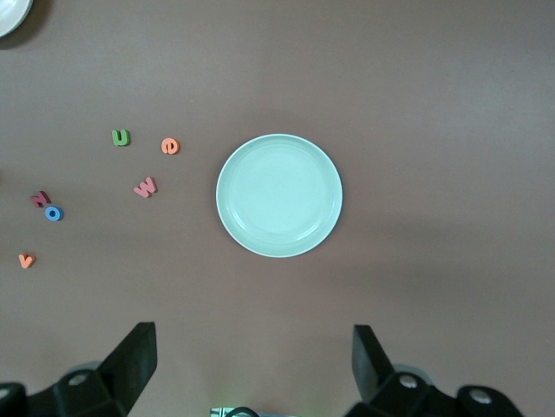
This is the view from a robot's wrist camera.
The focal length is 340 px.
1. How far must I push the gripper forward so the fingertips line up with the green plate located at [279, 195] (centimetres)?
39.3
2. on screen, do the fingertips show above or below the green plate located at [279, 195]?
below
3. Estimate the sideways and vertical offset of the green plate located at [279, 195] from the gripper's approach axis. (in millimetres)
15 to the right; 37 up
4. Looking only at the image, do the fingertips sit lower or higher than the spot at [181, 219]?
lower
